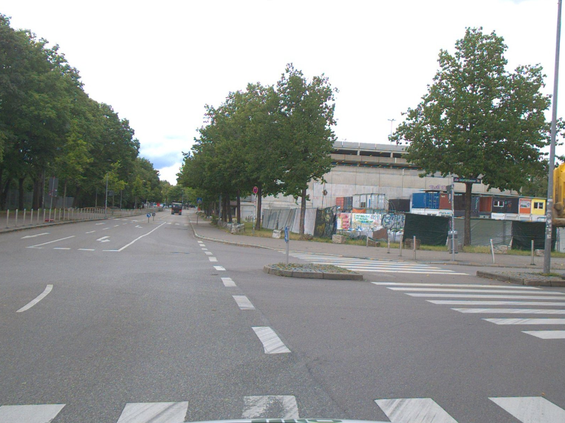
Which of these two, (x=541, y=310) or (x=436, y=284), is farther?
(x=436, y=284)

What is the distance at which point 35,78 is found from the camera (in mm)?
43481

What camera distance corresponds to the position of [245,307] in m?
9.25

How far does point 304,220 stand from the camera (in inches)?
1486

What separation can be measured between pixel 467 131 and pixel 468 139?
1.80 m

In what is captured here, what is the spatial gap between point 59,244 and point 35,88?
26395 millimetres

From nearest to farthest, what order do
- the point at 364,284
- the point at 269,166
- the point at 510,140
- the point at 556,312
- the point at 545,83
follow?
the point at 556,312 < the point at 364,284 < the point at 510,140 < the point at 545,83 < the point at 269,166

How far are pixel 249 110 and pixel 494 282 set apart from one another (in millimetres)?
30029

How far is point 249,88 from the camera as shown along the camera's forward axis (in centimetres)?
4452

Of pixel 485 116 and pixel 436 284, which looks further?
pixel 485 116

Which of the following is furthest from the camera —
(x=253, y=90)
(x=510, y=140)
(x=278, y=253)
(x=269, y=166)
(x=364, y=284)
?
(x=253, y=90)

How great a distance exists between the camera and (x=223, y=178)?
50.6 meters

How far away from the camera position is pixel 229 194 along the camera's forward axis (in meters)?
60.4

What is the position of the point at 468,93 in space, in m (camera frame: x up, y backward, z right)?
(5.70, -29.20, 9.42)

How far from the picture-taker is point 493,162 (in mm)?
27863

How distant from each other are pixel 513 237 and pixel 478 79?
9893 millimetres

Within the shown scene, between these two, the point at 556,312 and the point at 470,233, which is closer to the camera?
the point at 556,312

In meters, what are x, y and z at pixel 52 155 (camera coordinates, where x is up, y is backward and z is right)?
(4.92, -52.03, -21.20)

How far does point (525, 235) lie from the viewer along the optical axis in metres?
35.5

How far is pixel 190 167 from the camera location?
168 ft

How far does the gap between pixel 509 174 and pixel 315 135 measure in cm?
1210

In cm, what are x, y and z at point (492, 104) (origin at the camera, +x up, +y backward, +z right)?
(527, -2969, 1080)

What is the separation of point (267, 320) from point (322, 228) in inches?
1103
